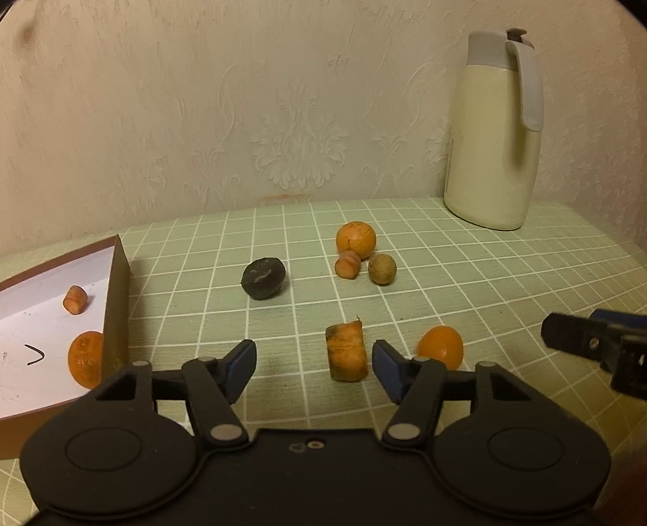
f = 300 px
To grasp the dark wrinkled fruit at [263, 276], what opening width is needed? No need to be exact.
Roughly 0.04 metres.
Which object has the greater depth, the orange at [441, 344] or the cream thermos jug at [497, 110]?
The cream thermos jug.
need distance the orange at [441, 344] to the cream thermos jug at [497, 110]
No need to be exact.
Roughly 0.29 metres.
